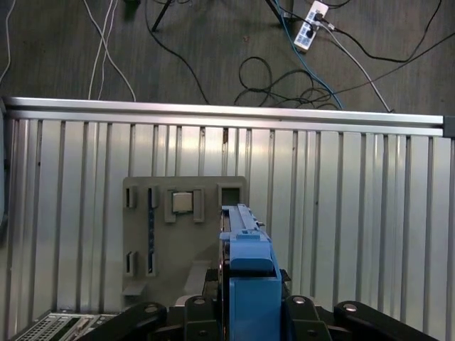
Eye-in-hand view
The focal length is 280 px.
the small chip broader than 70 millimeters
1. No
2. Yes

1

Identify whichever of the grey fixture and the disk lies farther from the camera.
1. the grey fixture
2. the disk

1

